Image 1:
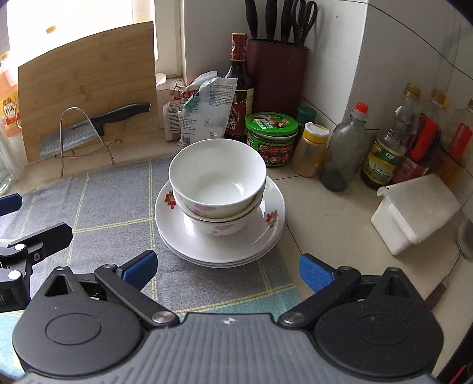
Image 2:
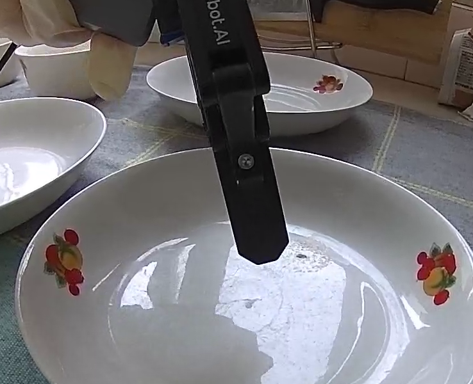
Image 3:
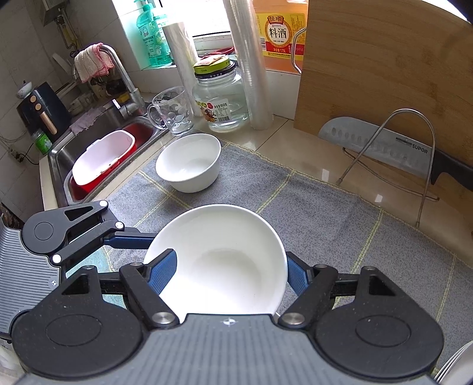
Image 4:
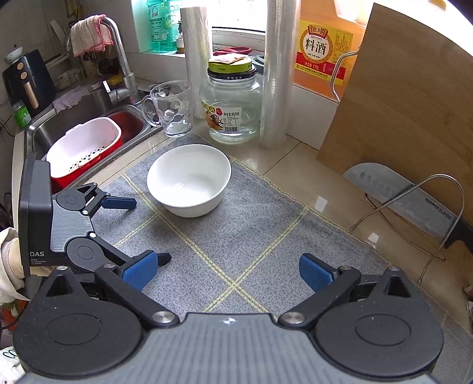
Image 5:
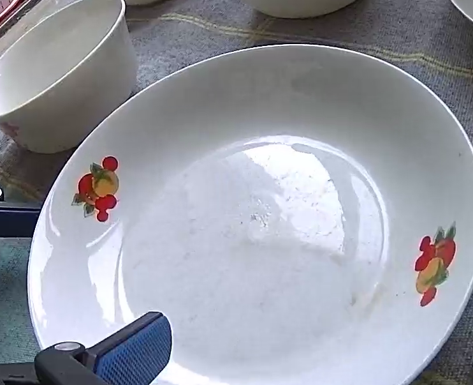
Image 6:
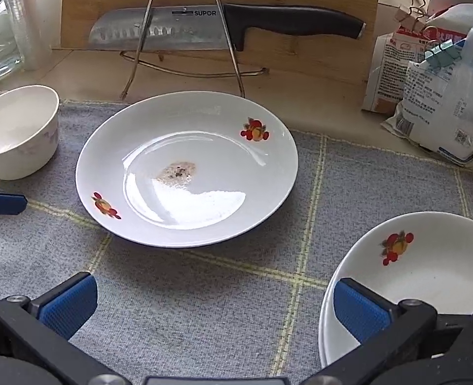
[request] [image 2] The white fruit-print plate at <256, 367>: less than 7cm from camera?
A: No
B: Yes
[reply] A
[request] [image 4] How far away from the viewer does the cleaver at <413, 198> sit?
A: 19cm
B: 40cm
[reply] A
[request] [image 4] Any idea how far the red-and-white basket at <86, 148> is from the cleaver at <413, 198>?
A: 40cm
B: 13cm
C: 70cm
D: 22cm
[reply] C
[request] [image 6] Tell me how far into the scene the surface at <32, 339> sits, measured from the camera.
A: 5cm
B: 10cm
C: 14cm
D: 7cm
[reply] D
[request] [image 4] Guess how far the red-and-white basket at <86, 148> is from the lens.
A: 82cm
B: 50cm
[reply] B
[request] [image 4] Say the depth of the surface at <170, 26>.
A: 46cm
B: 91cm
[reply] A
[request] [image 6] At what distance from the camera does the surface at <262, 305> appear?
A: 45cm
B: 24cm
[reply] B
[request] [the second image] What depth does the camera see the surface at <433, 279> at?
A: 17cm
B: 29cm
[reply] A
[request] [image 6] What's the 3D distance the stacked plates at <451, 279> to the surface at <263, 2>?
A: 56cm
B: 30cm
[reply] B
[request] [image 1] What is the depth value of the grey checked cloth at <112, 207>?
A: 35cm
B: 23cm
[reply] A
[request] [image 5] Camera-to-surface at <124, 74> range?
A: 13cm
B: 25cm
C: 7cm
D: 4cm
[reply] B
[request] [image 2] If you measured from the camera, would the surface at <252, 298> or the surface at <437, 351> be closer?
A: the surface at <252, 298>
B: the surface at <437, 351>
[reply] B
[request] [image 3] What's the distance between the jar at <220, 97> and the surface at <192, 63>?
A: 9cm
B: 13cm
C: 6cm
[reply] B
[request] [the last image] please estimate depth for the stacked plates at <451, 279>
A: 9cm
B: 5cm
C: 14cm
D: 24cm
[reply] D
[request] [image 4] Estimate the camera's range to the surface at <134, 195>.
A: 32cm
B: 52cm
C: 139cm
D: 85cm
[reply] A
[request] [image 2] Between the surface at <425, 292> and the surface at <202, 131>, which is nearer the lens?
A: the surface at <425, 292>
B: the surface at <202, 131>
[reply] A
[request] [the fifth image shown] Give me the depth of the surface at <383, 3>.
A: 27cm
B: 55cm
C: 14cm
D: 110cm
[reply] A
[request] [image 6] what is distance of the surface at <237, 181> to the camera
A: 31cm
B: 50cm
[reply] A
